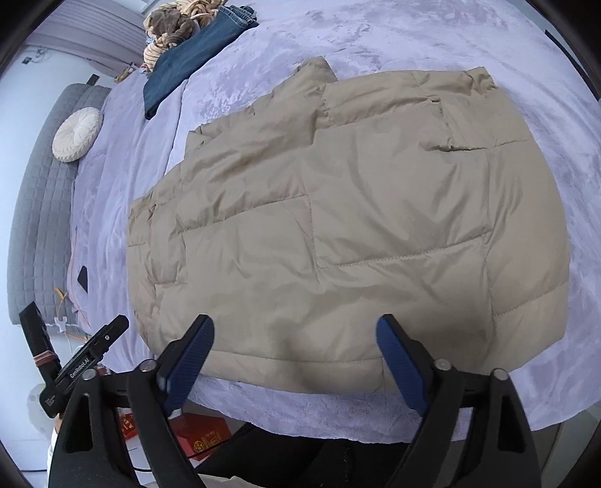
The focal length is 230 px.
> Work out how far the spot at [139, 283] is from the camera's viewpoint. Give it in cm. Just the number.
30.3
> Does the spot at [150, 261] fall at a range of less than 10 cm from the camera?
no
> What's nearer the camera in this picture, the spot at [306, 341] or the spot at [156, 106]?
spot at [306, 341]
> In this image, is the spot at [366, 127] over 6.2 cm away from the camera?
yes
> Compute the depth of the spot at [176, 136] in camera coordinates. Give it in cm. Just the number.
42.2
